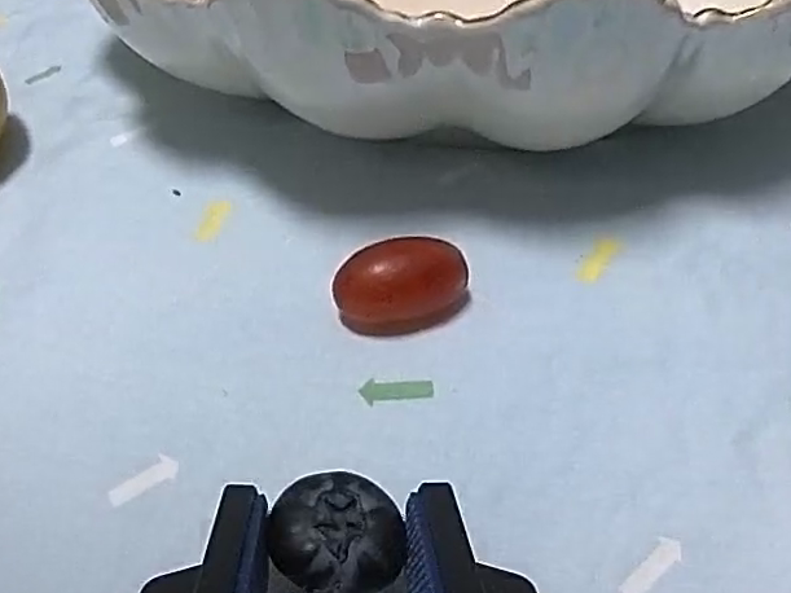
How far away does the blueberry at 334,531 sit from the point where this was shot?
4.5 in
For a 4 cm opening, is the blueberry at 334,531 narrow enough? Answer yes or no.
Yes
